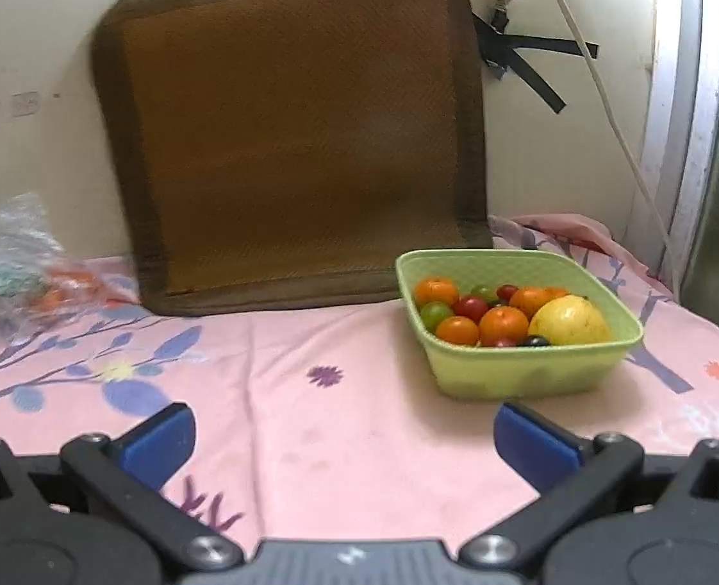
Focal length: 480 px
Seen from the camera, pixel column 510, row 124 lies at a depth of 20 inches.
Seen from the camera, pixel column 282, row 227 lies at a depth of 19 inches.
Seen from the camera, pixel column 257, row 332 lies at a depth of 15 inches.
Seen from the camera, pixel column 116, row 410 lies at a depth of 12 inches.
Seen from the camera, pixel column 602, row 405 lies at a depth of 12 inches.
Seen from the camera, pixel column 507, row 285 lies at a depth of 17 inches.
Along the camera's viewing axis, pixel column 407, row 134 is 18 inches out.
